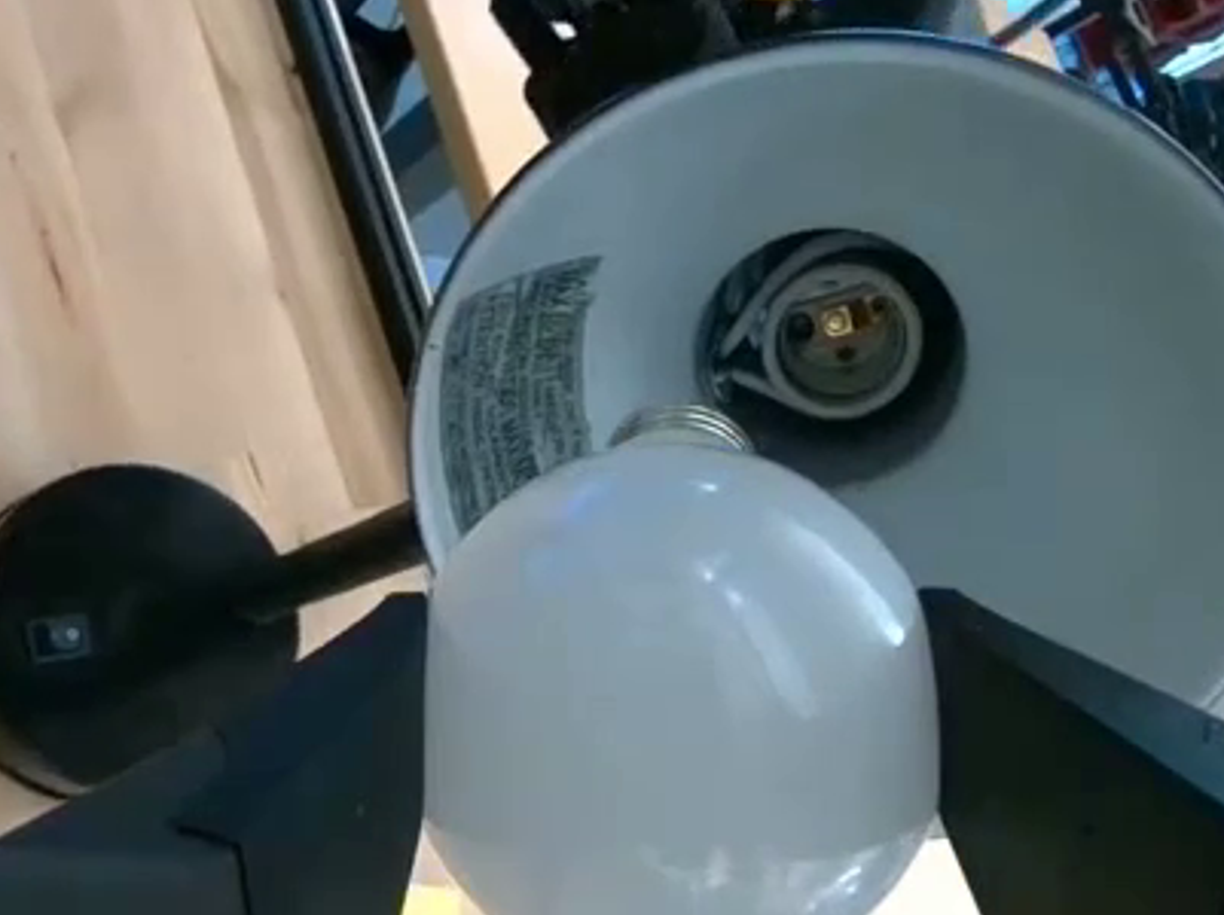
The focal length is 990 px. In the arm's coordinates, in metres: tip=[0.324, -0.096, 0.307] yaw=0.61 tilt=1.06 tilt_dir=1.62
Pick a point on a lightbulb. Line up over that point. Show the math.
Lightbulb: at (676, 727)
Spot straight below the gripper: (682, 635)
Offset right in the picture ≈ -0.010 m
Offset up in the picture ≈ -0.013 m
Picture right, in the arm's axes = (cos(yaw), sin(yaw)) = (cos(0.61), sin(0.61)) = (0.820, 0.573)
Picture up, in the arm's axes = (-sin(yaw), cos(yaw)) = (-0.573, 0.820)
Move = offset right × picture right + offset up × picture up = -0.010 × (0.820, 0.573) + (-0.013) × (-0.573, 0.820) = (-0.001, -0.016) m
Goal = tip + move = (0.324, -0.096) + (-0.001, -0.016) = (0.323, -0.112) m
Distance to move = √((-0.001)² + (-0.016)²) = 0.016 m
Already lined up (within 0.02 m)? 0.016 < 0.02, so yes
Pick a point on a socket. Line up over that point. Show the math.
Socket: at (837, 333)
Spot straight below the gripper: (682, 635)
Offset right in the picture ≈ 0.080 m
Offset up in the picture ≈ 0.090 m
Picture right, in the arm's axes = (cos(yaw), sin(yaw)) = (cos(0.61), sin(0.61)) = (0.820, 0.573)
Picture up, in the arm's axes = (-sin(yaw), cos(yaw)) = (-0.573, 0.820)
Move = offset right × picture right + offset up × picture up = 0.080 × (0.820, 0.573) + 0.090 × (-0.573, 0.820) = (0.014, 0.120) m
Goal = tip + move = (0.324, -0.096) + (0.014, 0.120) = (0.338, 0.024) m
Distance to move = √(0.014² + 0.120²) = 0.121 m
Already lined up (within 0.02 m)? 0.121 ≥ 0.02, so no
